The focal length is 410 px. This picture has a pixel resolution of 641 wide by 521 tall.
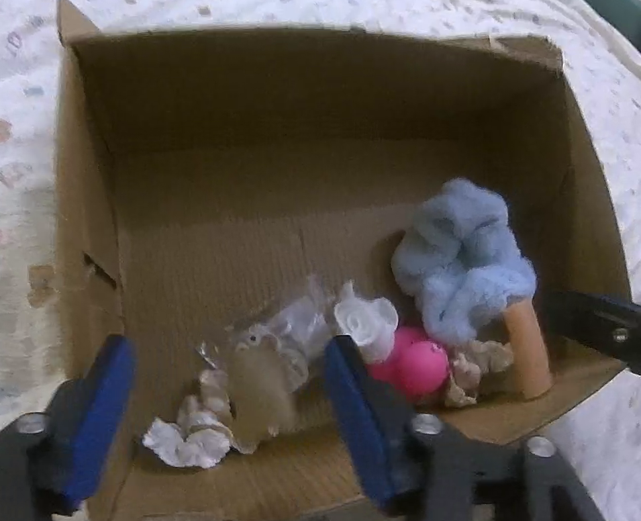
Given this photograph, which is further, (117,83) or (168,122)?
(168,122)

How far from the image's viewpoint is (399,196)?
274mm

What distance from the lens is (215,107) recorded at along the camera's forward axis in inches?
7.76

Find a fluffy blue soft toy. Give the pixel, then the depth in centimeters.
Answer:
(463,268), 23.1 centimeters

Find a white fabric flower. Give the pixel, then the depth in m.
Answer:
[366,318], 0.177 m

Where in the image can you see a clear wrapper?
(288, 335)

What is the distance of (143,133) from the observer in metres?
0.204

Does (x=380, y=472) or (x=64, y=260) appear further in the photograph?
(x=64, y=260)

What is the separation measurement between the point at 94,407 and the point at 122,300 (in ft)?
0.455

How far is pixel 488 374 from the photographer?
20.5cm

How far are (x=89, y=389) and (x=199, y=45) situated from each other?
0.137 metres

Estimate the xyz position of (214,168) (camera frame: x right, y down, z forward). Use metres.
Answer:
(-0.063, -0.056, 0.239)

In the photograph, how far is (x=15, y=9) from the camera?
0.299 m

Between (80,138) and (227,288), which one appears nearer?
(80,138)

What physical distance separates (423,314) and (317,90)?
13.1 cm

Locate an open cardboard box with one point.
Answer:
(168, 113)

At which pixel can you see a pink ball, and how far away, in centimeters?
(413, 365), 20.8 centimeters

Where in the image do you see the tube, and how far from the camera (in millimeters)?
(529, 348), 197 millimeters

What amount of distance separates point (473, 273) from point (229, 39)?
0.167m

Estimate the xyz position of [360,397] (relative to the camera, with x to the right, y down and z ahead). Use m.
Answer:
(0.011, 0.033, 0.096)

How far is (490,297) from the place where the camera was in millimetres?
207

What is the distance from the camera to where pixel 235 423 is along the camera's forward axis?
191 millimetres

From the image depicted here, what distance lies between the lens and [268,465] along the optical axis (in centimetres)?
16.8
